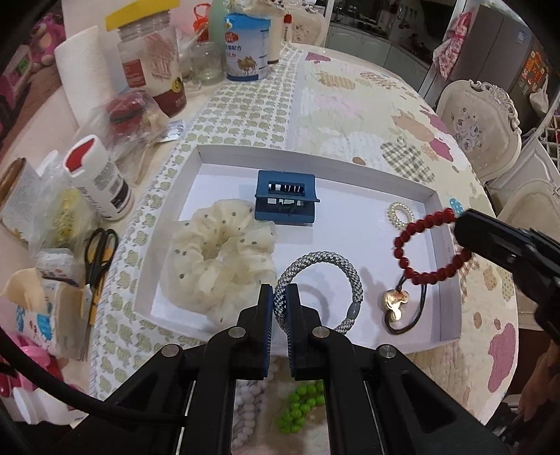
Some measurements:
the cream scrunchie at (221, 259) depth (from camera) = 18.3 cm
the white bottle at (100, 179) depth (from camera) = 16.5 cm
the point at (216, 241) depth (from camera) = 19.0 cm
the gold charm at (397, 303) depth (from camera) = 19.7 cm
